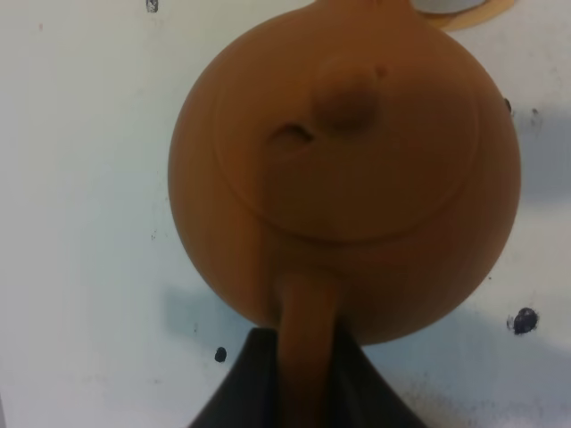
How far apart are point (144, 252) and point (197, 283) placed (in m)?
0.037

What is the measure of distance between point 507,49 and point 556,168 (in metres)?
0.042

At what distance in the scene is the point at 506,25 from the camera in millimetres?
181

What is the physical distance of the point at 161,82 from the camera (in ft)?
0.863

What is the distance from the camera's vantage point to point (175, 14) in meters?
0.253

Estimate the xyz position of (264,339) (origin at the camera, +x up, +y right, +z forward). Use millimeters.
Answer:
(-22, -4, 94)

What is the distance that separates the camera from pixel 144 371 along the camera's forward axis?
0.963 feet

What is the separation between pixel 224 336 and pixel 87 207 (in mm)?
109

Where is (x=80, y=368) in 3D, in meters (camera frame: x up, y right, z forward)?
(-0.092, -0.120, 0.322)

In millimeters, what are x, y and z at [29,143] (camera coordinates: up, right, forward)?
(40, -149, 321)

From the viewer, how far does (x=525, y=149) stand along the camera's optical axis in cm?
18.3

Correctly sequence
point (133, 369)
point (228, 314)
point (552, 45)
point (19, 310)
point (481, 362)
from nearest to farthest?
point (552, 45)
point (481, 362)
point (228, 314)
point (133, 369)
point (19, 310)

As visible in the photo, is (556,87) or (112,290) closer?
(556,87)

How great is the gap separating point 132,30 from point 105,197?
0.287ft

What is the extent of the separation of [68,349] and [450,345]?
228 millimetres

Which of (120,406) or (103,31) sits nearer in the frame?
(103,31)

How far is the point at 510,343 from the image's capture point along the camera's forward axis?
19.3 cm

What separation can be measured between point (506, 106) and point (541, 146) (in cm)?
1.7

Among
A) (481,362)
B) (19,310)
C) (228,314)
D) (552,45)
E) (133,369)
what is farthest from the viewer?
(19,310)

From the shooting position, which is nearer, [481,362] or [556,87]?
[556,87]

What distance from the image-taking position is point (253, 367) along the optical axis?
0.084 meters

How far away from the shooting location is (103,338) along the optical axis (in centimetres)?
30.7

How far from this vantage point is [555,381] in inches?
7.33
